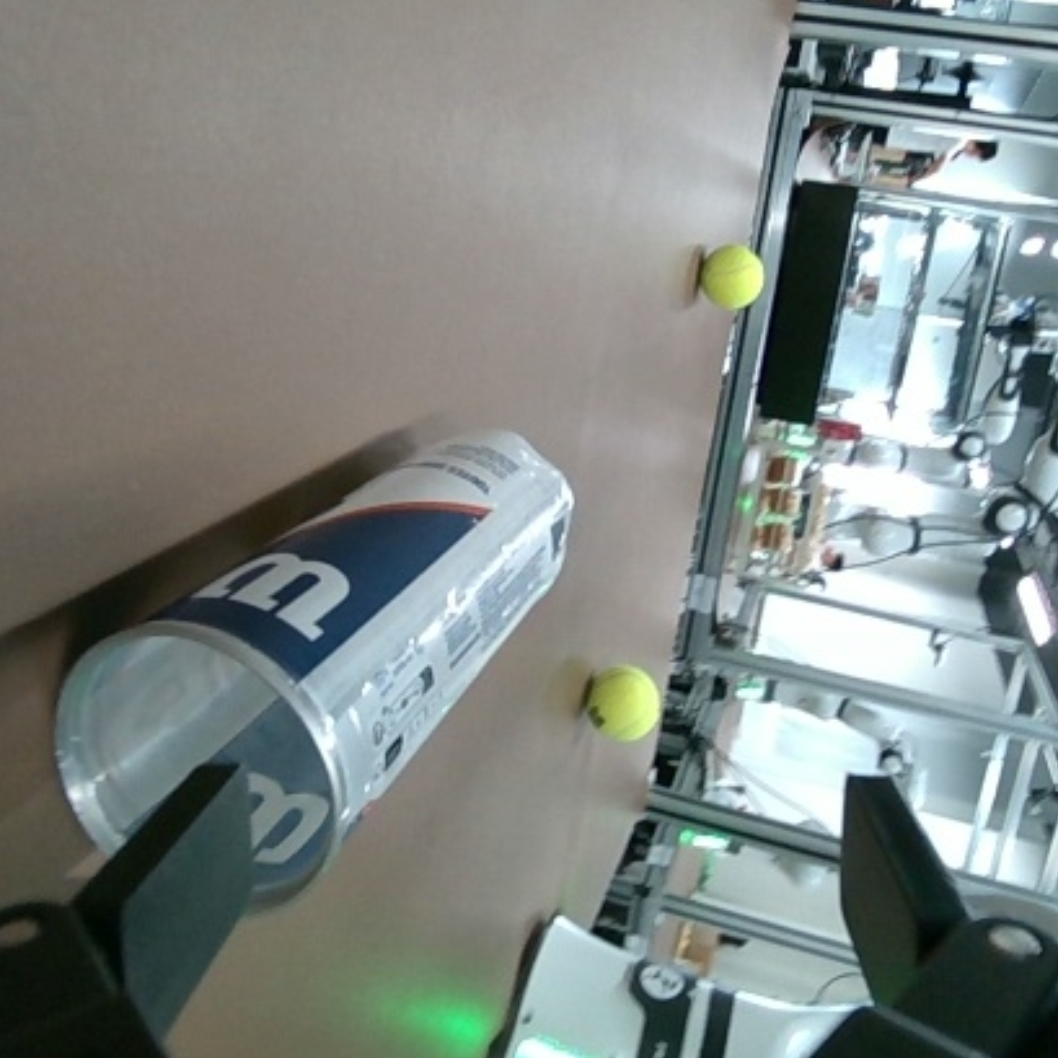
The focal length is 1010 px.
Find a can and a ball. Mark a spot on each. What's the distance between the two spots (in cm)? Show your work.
Can: pixel (311, 666), depth: about 23.4 cm
Ball: pixel (622, 697), depth: about 91.1 cm
Difference in the image plane: about 19.1 cm
Depth difference = 91.1 - 23.4 = 67.7 cm
Straight-line distance = sqrt(difference in the image plane^2 + depth difference^2) = sqrt(19.1^2 + 67.7^2) = 70.3 cm
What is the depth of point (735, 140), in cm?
111.7
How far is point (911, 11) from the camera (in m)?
1.286
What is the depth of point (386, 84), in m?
0.332
